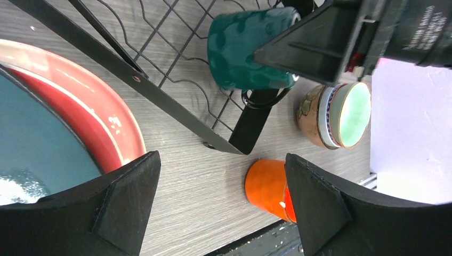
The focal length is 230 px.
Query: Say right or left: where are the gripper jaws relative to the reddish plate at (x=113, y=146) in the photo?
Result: Right
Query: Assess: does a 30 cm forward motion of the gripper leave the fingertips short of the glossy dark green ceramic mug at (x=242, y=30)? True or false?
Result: False
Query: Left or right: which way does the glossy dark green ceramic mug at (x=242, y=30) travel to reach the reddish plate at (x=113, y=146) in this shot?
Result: Left
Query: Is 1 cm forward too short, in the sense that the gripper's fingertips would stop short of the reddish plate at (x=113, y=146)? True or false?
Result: True
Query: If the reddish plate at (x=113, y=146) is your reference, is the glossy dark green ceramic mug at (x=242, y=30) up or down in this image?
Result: Up
